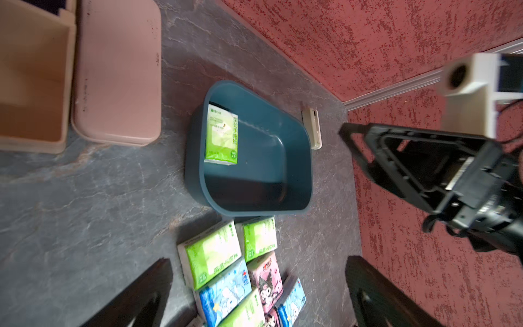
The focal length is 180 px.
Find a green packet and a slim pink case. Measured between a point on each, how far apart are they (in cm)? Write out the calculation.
Green packet: pixel (222, 120), depth ≈ 26.3 cm
Slim pink case: pixel (117, 112), depth ≈ 17.8 cm
Difference in the image plane ≈ 8.6 cm
Depth difference = 26.3 − 17.8 = 8.5 cm
Total distance = √(difference in the image plane² + depth difference²) = √(8.6² + 8.5²) = 12.1 cm
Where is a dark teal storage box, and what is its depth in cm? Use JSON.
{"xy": [262, 186], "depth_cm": 34.8}
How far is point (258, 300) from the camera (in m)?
0.28
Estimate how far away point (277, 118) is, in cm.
33.6
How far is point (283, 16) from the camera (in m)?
0.41
